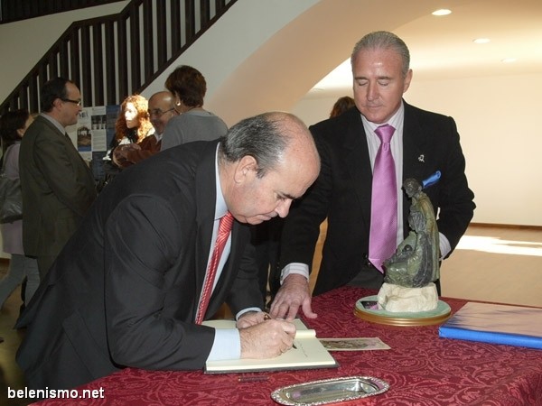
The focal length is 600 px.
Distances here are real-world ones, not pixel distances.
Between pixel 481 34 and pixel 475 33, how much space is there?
0.13 m

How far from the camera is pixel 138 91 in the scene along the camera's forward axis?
17.6ft

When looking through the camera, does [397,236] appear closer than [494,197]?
Yes

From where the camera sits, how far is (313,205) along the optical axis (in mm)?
2229

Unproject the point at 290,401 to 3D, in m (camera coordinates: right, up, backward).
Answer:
(0.04, -0.36, -1.10)

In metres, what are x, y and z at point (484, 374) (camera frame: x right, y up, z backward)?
(0.45, -0.36, -1.27)

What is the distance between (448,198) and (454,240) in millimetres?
189

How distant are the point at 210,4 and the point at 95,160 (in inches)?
73.5

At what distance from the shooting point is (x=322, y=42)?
4992mm

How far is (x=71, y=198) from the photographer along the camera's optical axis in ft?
11.8

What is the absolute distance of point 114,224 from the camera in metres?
1.30

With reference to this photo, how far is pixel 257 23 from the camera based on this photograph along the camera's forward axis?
4.68m

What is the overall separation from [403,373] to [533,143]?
12.1 metres

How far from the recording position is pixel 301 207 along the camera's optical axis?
7.31ft

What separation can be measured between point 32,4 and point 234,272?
7.33 metres

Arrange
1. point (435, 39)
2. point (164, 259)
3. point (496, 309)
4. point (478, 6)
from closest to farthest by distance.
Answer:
1. point (164, 259)
2. point (496, 309)
3. point (478, 6)
4. point (435, 39)

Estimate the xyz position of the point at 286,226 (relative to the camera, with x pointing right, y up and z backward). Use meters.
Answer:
(0.06, -0.09, -2.22)

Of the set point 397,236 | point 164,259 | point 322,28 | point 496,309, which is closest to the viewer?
point 164,259

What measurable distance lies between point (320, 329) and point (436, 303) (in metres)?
0.38

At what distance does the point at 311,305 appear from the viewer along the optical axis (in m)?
1.87

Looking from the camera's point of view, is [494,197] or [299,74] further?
[494,197]

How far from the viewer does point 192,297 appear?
1.48m

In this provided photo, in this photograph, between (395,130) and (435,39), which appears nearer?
(395,130)
